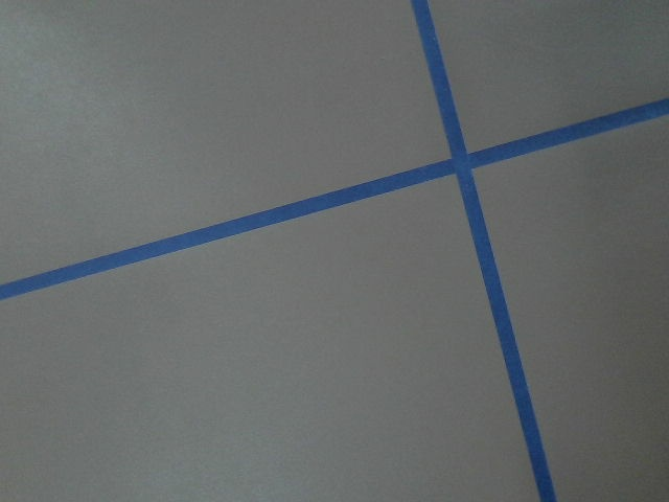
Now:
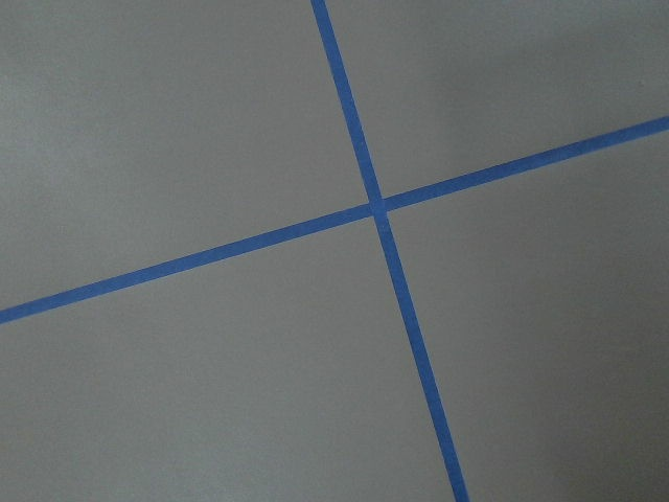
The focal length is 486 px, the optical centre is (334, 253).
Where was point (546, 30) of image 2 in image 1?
out of view
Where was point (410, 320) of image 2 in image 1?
[495, 294]
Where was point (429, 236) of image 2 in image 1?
[519, 198]
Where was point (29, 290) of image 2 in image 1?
[66, 253]
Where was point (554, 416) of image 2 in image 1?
[658, 406]
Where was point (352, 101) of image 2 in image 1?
[434, 41]
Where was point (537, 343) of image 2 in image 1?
[642, 322]
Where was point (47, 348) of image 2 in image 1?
[86, 318]
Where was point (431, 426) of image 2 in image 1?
[515, 413]
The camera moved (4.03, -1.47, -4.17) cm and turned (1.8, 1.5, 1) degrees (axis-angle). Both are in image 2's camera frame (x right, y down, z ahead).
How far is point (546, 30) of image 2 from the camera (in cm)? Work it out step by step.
In image 1: out of view, so can't triangulate
Depth: about 35.0 cm
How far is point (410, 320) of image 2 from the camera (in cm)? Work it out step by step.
In image 1: (495, 294)
Lens distortion: small
Without the rotation = (495, 294) rotated by (-1.8, -1.5, -1) degrees = (482, 306)
Shift in x = 482 - 410 = 72 px
Pixels from centre = 482 - 334 = 148 px
Depth = (focal length * move right - pixels from centre * move ahead) / shift = (486 * 4.03 - 148 * (-4.17)) / 72 = (1958.58 - (-617.16)) / 72 = 2575.74 / 72 = 35.8 cm
